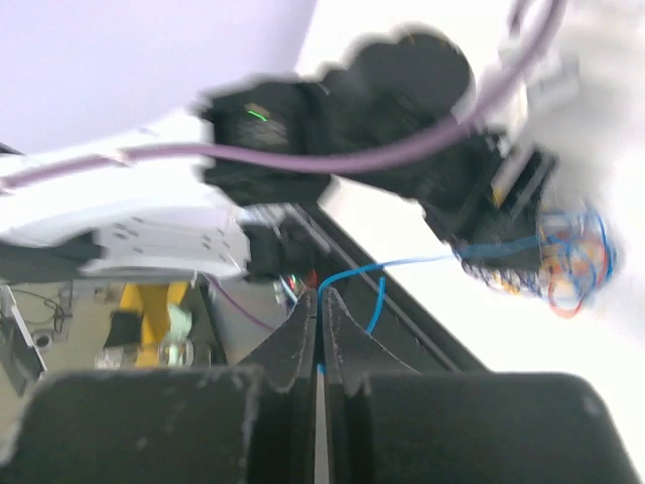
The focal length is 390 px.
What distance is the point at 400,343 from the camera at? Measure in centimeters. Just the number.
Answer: 49.9
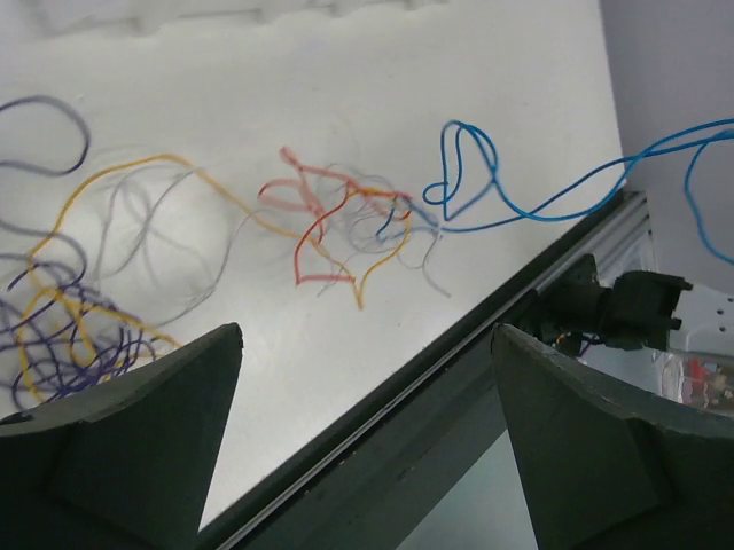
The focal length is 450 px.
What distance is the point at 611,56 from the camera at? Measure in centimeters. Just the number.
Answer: 67.7
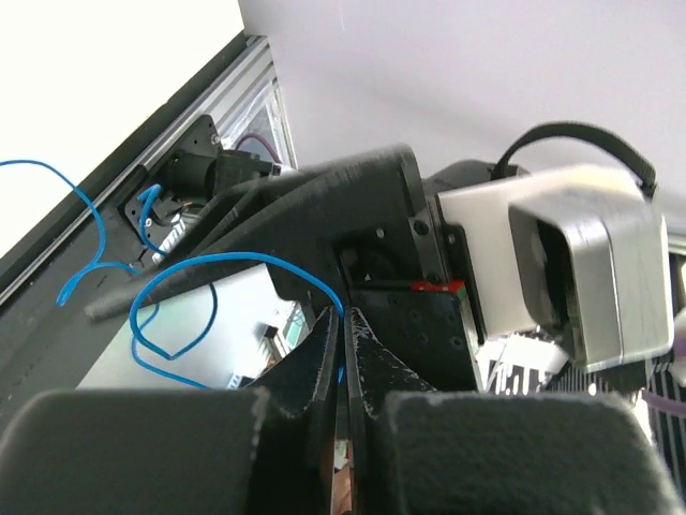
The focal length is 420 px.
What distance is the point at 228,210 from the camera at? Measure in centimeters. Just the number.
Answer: 18.3
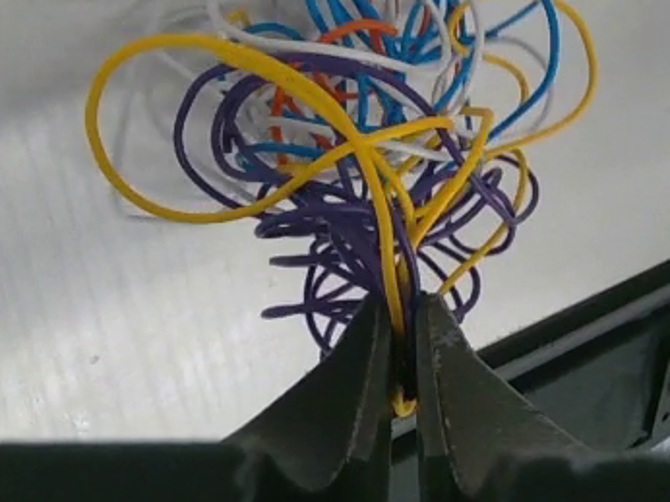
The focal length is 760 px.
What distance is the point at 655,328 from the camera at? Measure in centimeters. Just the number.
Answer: 37.5
